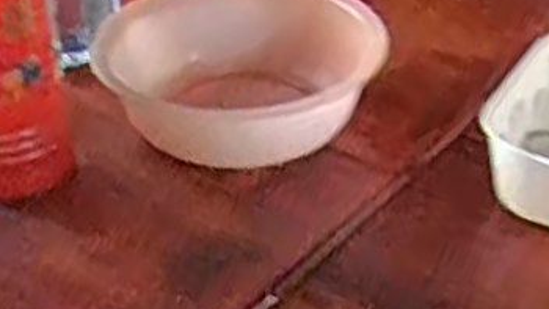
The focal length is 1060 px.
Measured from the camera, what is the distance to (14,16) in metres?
1.021

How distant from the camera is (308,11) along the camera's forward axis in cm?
120.9

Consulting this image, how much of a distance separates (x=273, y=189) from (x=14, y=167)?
275 mm

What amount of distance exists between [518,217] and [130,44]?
47.0cm

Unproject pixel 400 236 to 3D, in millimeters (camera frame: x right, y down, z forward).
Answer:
(132, 85, 1131)

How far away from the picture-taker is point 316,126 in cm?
115.3

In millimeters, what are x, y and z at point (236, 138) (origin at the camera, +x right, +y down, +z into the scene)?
(-40, -16, 1101)

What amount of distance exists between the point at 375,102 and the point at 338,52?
3.62 inches

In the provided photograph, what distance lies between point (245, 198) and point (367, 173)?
0.438 ft

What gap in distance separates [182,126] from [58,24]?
0.932 feet

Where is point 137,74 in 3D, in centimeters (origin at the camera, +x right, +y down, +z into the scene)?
(-15.7, -9.2, 120.5)

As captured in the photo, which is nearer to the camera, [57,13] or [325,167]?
[325,167]

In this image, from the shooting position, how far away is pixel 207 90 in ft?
4.043

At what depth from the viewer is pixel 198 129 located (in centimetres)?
110.3

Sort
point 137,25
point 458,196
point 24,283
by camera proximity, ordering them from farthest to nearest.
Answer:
point 137,25 > point 458,196 > point 24,283

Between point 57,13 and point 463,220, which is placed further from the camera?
point 57,13

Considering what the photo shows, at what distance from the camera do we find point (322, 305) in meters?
0.996

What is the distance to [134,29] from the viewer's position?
1.223 m

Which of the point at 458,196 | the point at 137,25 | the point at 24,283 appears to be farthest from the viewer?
the point at 137,25

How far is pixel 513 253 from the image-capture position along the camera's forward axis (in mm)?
1104

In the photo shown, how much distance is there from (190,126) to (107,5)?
0.296 metres

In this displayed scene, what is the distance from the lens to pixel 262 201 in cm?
114.3
